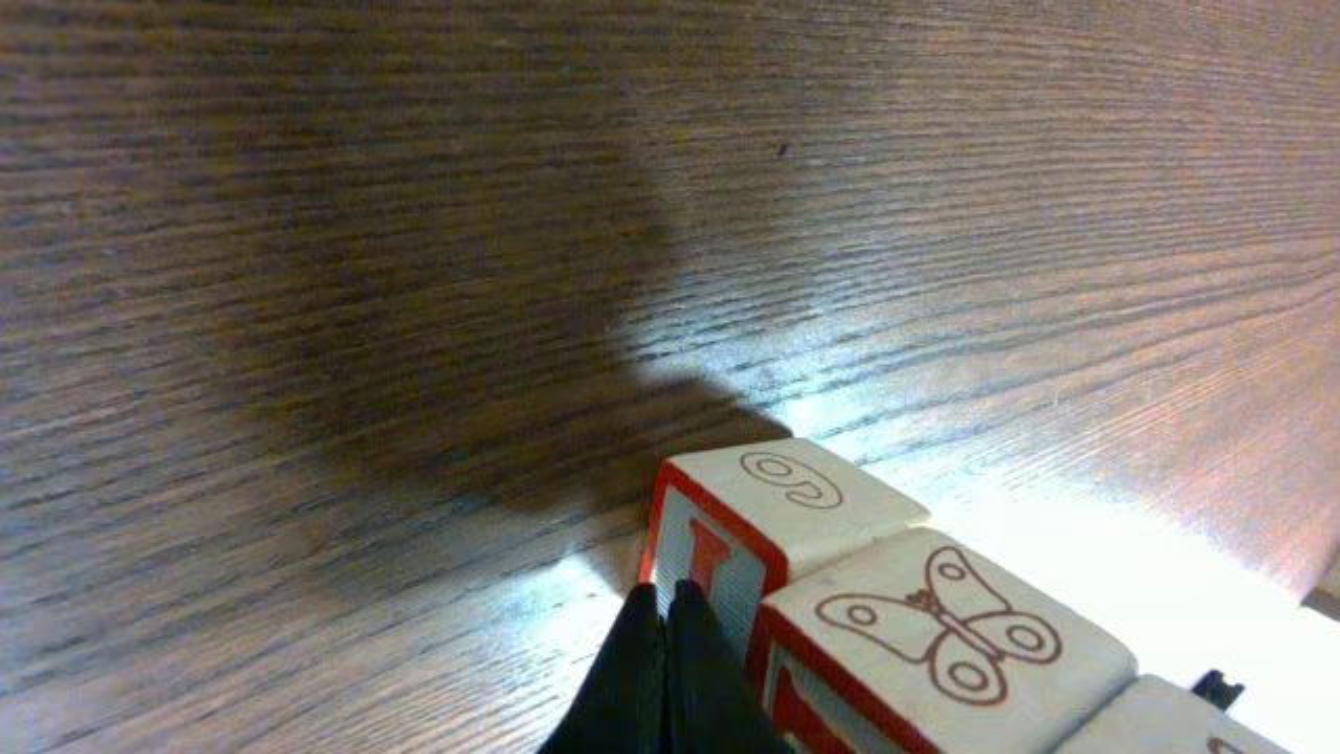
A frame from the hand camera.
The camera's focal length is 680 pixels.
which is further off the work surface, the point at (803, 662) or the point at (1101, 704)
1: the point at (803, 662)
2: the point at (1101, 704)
2
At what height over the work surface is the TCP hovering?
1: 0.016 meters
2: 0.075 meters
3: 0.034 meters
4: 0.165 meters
1
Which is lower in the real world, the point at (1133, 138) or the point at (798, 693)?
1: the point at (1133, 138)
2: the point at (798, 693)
1
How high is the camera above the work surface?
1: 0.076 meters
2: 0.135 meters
1
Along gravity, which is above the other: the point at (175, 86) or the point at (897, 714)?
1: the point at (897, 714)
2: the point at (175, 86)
1
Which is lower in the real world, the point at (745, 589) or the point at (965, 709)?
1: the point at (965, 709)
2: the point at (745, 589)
2
